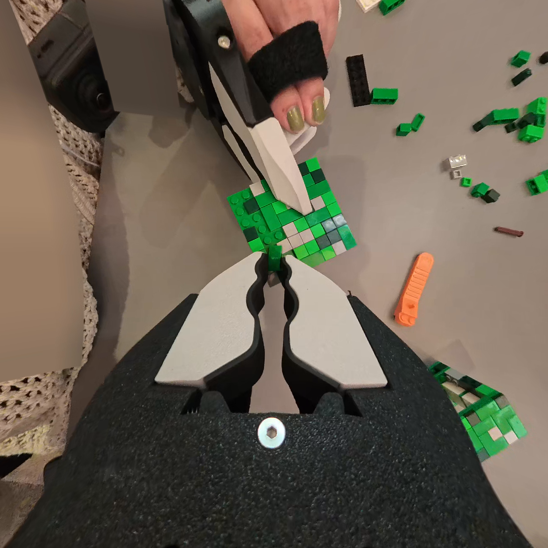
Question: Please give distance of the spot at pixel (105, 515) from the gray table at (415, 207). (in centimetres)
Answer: 27.6

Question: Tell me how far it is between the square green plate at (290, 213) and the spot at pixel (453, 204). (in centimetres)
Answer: 18.9

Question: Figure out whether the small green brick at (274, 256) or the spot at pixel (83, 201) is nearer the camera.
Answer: small green brick at (274, 256)

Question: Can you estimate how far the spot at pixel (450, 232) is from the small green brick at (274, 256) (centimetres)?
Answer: 19.8

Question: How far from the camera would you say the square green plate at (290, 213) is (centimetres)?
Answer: 14.7

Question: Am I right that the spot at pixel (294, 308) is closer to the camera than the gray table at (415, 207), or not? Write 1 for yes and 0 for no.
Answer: 1

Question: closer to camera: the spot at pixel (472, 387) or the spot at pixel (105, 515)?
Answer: spot at pixel (105, 515)

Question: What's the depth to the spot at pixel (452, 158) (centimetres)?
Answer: 22.1

